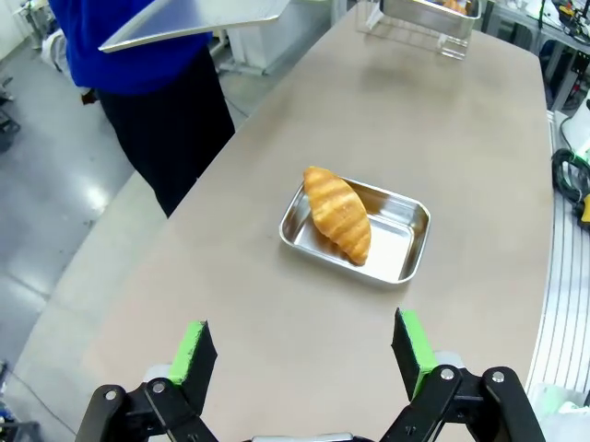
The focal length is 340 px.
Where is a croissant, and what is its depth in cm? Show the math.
Position in the image: (338, 214)
Endpoints: (304, 178), (370, 244)
Apparent size = √((370 - 304)² + (244 - 178)²) = 93 px
Real size ≈ 12.6 cm
Depth = focal length · real size / apparent size = 340 · 12.6 / 93 = 46.1 cm
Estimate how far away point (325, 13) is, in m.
2.388
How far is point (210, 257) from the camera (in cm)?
48.1
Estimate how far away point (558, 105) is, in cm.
157.7
